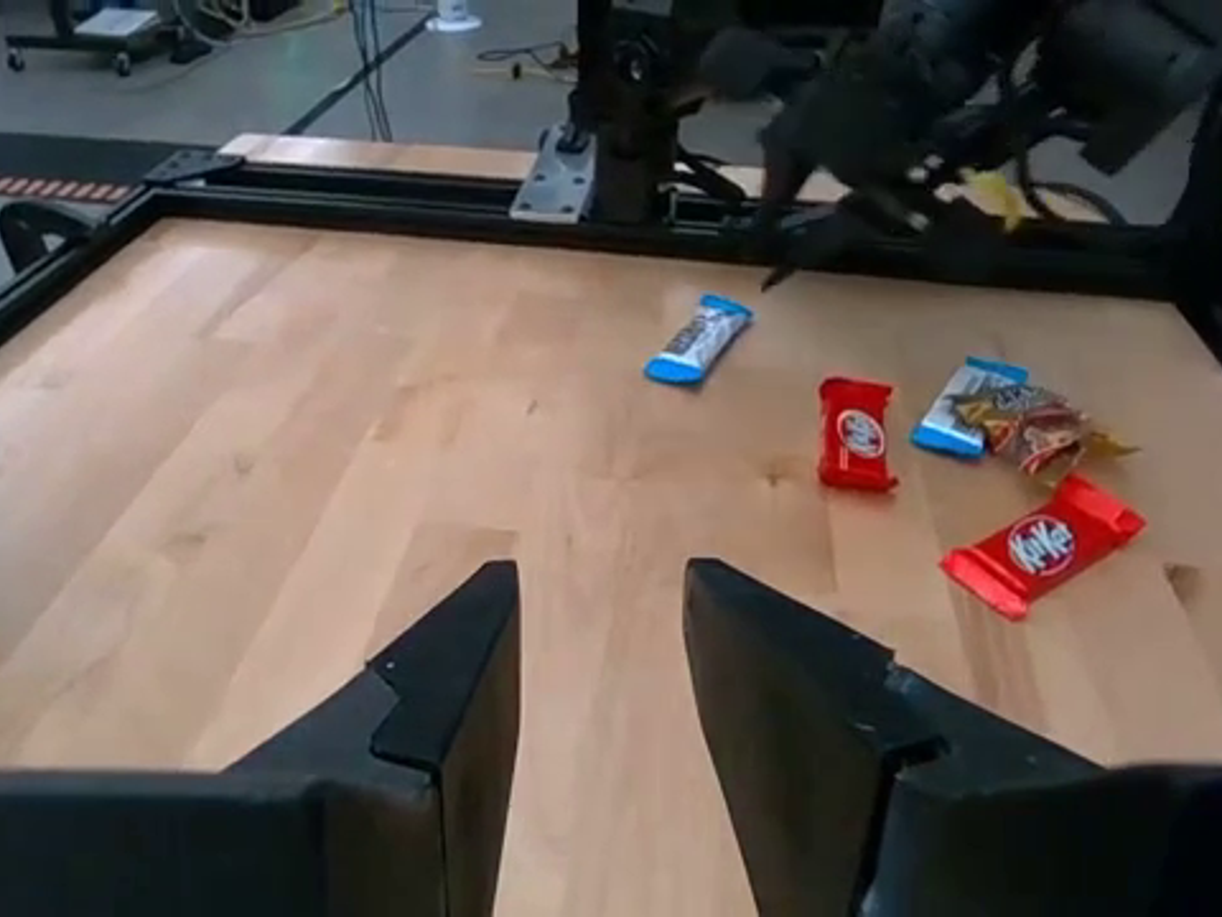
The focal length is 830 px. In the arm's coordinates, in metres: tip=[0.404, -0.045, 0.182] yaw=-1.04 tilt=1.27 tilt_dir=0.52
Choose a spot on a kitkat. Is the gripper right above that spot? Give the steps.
Kitkat: pixel (1042, 546)
Going straight down, the gripper lands: below the image
Gap right in the image ≈ 0.219 m
Gap up in the image ≈ 0.187 m
Image right, in the arm's axes = (cos(yaw), sin(yaw)) = (cos(-1.04), sin(-1.04)) = (0.506, -0.862)
Image up, in the arm's axes = (-sin(yaw), cos(yaw)) = (0.862, 0.506)
Move = gap right × image right + gap up × image up = 0.219 × (0.506, -0.862) + 0.187 × (0.862, 0.506) = (0.272, -0.094) m
New position = tip + move = (0.404, -0.045) + (0.272, -0.094) = (0.676, -0.139) m
Distance to move = √(0.272² + (-0.094)²) = 0.288 m
Lined up (within 0.02 m)? 0.288 ≥ 0.02, so no
